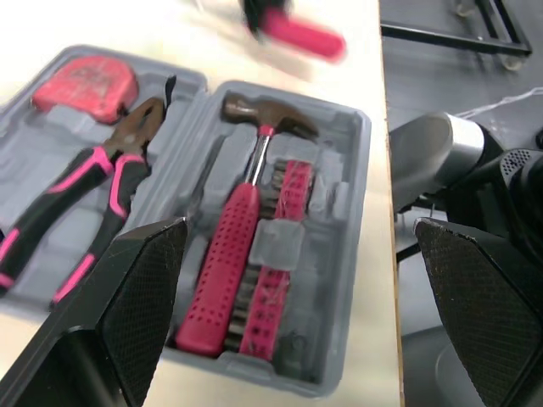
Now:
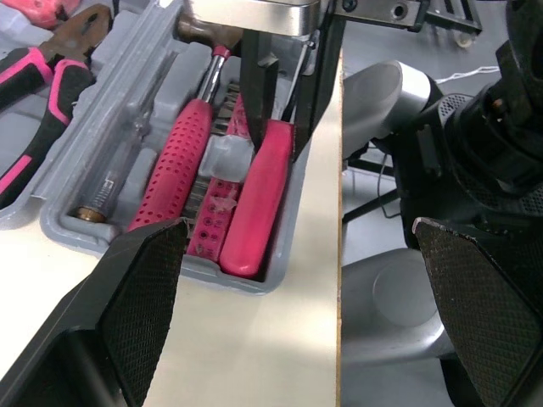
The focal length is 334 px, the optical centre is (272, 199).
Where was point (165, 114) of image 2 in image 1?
[215, 201]
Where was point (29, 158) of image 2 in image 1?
[92, 257]
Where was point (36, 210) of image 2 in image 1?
hidden
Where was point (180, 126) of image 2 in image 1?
[229, 213]
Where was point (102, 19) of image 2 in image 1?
[156, 111]
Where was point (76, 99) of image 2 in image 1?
[134, 193]
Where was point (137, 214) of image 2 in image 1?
[191, 311]
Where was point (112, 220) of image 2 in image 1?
hidden
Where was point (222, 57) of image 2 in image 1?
[267, 136]
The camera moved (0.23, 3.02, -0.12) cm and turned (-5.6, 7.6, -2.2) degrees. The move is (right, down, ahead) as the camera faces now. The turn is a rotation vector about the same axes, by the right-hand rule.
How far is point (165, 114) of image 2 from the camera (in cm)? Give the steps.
Same point in image 1: (215, 201)
Lens distortion: small
Corrected for the turn = (215, 201) rotated by (5.6, -7.6, 2.2) degrees = (168, 165)
Disparity in y = 165 − 114 = 51 px
Pixels from centre = 165 − 199 = -34 px
Depth = (focal length × move down − pixels from centre × move ahead) ÷ disparity = (334 × 3.02 − (-34) × (-0.12)) ÷ 51 = (1008.68 − 4.08) ÷ 51 = 1004.6 ÷ 51 = 19.7 cm
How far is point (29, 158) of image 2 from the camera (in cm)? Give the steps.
Same point in image 1: (92, 257)
Lens distortion: small
Corrected for the turn = (92, 257) rotated by (5.6, -7.6, 2.2) degrees = (31, 219)
Disparity in y = 219 − 158 = 61 px
Pixels from centre = 219 − 199 = 20 px
Depth = (focal length × move down − pixels from centre × move ahead) ÷ disparity = (334 × 3.02 − 20 × (-0.12)) ÷ 61 = (1008.68 − (-2.4)) ÷ 61 = 1011.08 ÷ 61 = 16.6 cm
